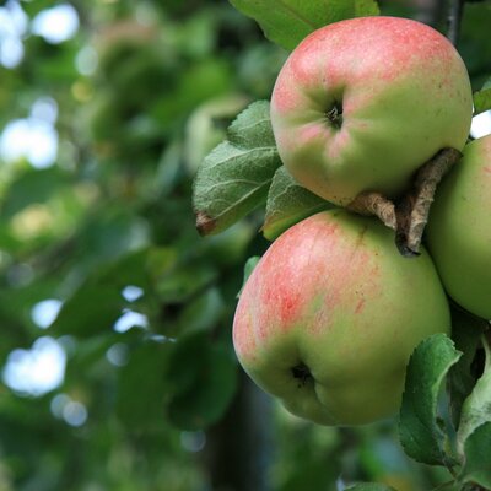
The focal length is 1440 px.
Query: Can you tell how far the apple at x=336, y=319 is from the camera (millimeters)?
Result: 500 mm
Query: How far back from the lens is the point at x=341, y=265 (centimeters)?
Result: 50.6 cm
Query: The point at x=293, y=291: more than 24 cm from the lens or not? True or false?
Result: true
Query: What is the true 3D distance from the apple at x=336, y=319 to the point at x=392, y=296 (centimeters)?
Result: 2.1 cm
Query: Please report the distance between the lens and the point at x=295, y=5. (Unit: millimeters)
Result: 560 mm
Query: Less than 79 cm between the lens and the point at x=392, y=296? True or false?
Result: true
